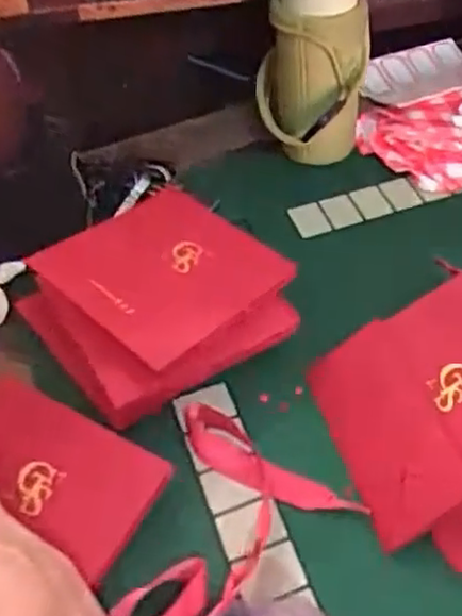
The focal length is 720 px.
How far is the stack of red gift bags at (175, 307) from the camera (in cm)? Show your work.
Endpoints: (75, 383), (293, 262)
Physical span ~ 18.6 cm
Span in the image = sqrt((293 - 75)**2 + (383 - 262)**2) = 249 px
Depth = focal length * physical span / span in the image = 720 * 18.6 / 249 = 53.8 cm
